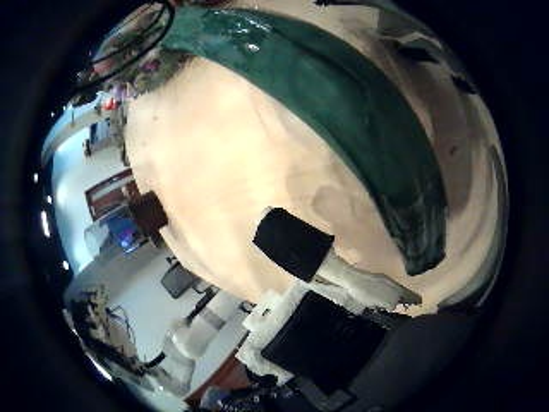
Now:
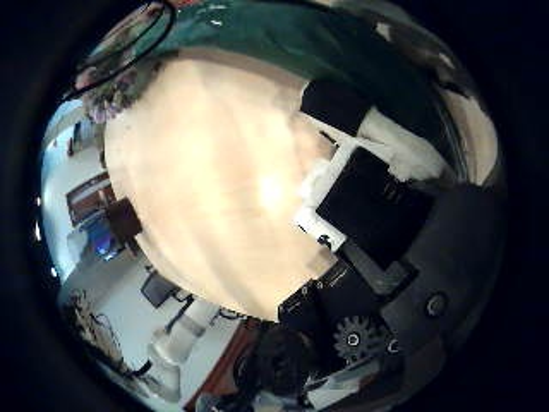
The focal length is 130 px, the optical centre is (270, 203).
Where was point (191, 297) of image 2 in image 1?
[211, 290]
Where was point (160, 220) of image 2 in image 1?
[188, 213]
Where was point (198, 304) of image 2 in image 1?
[220, 297]
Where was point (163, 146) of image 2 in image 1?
[194, 135]
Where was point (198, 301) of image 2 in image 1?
[221, 294]
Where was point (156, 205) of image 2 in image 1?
[184, 197]
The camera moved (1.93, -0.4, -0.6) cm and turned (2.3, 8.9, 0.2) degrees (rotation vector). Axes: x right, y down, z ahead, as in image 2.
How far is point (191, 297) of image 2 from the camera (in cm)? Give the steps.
In image 1: (211, 290)
Lens distortion: too large to triangulate
Depth by eye ≈ 120.2 cm
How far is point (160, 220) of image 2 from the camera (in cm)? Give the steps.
In image 1: (188, 213)
Lens distortion: too large to triangulate
Depth by eye ≈ 17.3 cm
